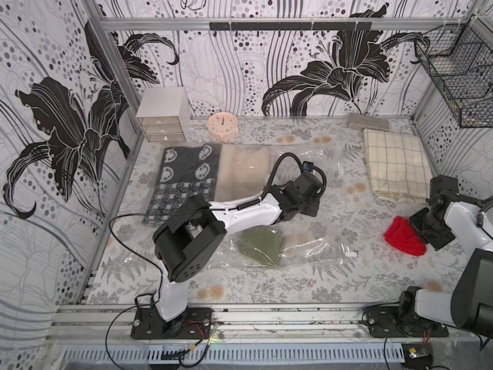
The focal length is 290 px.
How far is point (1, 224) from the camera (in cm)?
61.4
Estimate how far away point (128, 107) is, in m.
1.178
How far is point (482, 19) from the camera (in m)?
0.878
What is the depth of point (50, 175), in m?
0.751
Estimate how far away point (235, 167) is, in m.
1.041
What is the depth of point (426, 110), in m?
1.205
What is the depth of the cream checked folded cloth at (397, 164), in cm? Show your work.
Edges: (367, 168), (427, 160)
Physical span ≈ 22.7 cm
Span in the image = √((427 − 367)² + (168 − 160)²) = 61 px
Depth = focal length × physical span ÷ span in the image = 290 × 22.7 ÷ 61 = 107.9 cm
